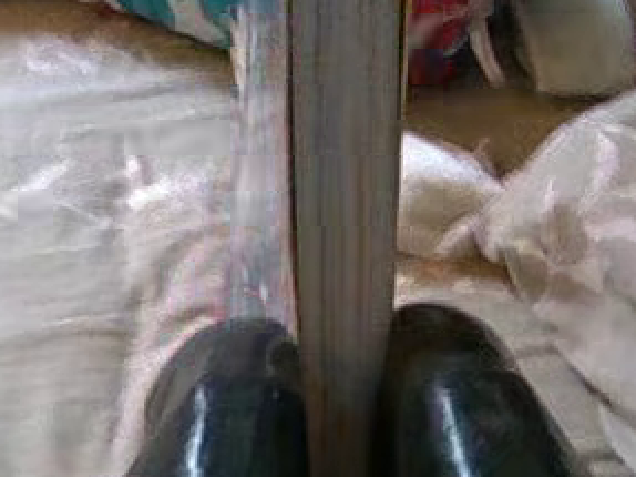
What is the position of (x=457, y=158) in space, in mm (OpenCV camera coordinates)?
(93, -53, 606)

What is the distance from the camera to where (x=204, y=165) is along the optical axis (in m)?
0.688

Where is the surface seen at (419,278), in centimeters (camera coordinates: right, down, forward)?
(6.5, 2.7, 57.3)

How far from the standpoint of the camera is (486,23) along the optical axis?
0.696m

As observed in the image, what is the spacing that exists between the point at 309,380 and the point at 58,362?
1.591 feet

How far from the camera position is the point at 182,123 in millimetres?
732

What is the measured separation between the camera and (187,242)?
621 mm

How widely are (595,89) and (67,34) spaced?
483mm

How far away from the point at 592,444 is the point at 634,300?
7.9 centimetres

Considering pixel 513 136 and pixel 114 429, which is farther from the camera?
pixel 513 136

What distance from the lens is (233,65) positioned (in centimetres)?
78.4

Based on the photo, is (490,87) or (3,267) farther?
(490,87)

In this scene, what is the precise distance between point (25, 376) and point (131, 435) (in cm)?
8.9

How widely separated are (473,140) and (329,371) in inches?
23.54

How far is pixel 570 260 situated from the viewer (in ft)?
1.597

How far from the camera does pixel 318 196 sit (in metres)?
0.082

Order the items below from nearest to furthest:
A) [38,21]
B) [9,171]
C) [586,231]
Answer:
1. [586,231]
2. [9,171]
3. [38,21]

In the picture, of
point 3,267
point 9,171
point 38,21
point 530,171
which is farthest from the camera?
point 38,21

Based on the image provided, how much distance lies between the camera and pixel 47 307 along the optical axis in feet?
1.896

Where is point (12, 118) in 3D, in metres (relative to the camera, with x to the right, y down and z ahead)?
(-0.261, -0.101, 0.754)

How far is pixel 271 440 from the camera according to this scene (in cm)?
6.8

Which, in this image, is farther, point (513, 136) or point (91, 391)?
point (513, 136)

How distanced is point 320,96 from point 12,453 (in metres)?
0.460
